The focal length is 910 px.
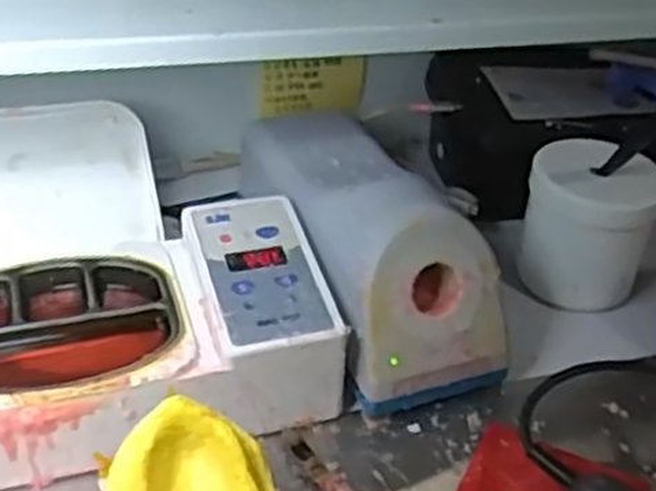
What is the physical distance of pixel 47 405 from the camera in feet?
1.324

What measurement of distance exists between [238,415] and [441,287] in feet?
0.401

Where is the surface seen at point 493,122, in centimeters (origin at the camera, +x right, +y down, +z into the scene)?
(11.3, -8.4, 61.5)

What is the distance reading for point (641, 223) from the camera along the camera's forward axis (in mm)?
513

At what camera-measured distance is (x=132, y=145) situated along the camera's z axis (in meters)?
0.549

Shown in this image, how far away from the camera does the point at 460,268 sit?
463 mm

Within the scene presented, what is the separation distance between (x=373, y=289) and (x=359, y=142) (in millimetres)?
150

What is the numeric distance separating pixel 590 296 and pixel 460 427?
0.416 feet

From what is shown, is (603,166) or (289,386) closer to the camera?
(289,386)

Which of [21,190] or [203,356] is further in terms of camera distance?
[21,190]

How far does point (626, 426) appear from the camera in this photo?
0.472 m

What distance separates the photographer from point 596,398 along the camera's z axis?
487 millimetres

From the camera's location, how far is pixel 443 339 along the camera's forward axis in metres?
0.462

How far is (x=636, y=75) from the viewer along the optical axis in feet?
2.049

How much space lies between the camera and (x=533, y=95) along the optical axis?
633mm

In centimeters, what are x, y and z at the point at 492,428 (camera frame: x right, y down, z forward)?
(8.4, 9.4, 46.3)

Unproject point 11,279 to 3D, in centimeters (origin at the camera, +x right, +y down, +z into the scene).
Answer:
(-15.6, 1.7, 46.4)

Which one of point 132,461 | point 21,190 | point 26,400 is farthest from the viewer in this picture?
point 21,190

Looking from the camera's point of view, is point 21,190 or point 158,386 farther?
point 21,190

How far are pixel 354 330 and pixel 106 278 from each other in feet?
0.430

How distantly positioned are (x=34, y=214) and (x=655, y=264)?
401mm

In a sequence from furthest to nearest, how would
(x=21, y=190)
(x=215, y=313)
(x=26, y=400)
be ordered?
1. (x=21, y=190)
2. (x=215, y=313)
3. (x=26, y=400)

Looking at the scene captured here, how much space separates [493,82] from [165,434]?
393 millimetres
